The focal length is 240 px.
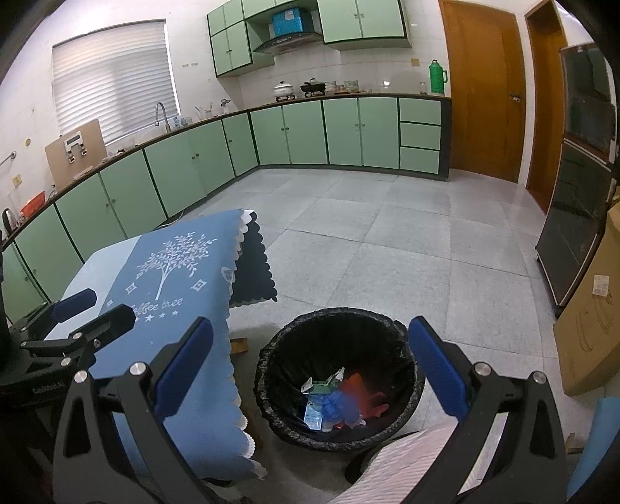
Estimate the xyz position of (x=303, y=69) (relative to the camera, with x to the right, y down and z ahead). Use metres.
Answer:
(-0.101, -2.173, 2.185)

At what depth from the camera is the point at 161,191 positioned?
1.694 metres

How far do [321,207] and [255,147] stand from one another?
150.6cm

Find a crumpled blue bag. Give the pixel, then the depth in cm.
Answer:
(341, 407), 50.0 cm

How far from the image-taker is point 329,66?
2052 millimetres

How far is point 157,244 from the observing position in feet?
1.693

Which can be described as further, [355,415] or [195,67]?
[195,67]

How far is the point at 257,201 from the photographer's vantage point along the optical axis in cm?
191.8

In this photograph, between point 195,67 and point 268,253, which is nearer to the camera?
point 268,253

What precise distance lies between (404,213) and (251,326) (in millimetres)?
1155

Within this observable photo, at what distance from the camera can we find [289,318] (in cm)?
92.8

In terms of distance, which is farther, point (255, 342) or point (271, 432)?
point (255, 342)

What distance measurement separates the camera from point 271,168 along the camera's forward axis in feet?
8.801

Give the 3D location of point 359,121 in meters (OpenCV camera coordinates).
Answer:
(0.428, -1.197, 1.887)

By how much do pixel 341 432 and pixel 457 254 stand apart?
1.019 m

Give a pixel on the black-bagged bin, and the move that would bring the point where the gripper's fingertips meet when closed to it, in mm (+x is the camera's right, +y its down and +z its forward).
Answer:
(271, 372), offset (-88, 223, 339)

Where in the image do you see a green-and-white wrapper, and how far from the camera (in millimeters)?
(326, 384), 587 millimeters

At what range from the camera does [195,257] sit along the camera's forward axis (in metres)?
0.443

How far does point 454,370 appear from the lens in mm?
69

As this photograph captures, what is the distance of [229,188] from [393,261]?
1.878 meters

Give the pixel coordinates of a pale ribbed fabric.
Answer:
(411, 458)
